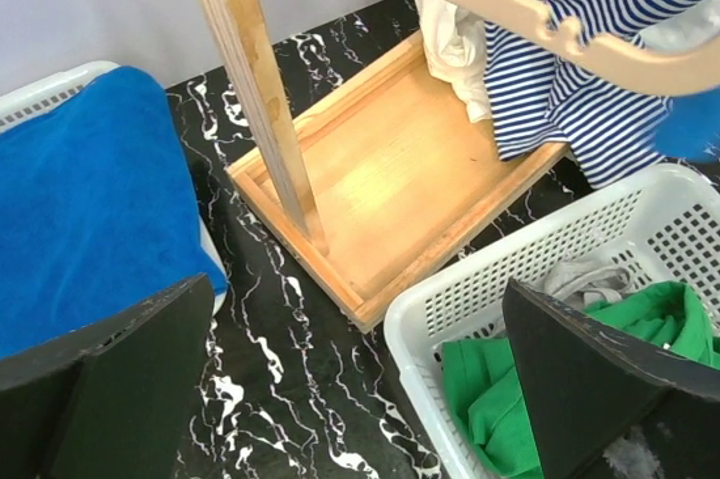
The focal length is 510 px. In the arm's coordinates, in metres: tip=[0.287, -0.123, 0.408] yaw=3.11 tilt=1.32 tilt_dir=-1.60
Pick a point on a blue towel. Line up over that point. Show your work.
Blue towel: at (72, 220)
Where the gripper would land: (373, 421)
Offset right in the image ≈ -0.276 m
Offset up in the image ≈ 0.160 m
Image right, in the arm's axes = (cos(yaw), sin(yaw)) = (cos(3.11), sin(3.11)) = (-1.000, 0.032)
Image up, in the arm's axes = (-sin(yaw), cos(yaw)) = (-0.032, -1.000)
Move = offset right × image right + offset up × image up = -0.276 × (-1.000, 0.032) + 0.160 × (-0.032, -1.000) = (0.271, -0.169) m
New position = tip + move = (0.287, -0.123) + (0.271, -0.169) = (0.558, -0.292) m
Distance to move = √(0.271² + (-0.169)²) = 0.319 m
Lined up already (within 0.02 m)? 0.319 ≥ 0.02, so no
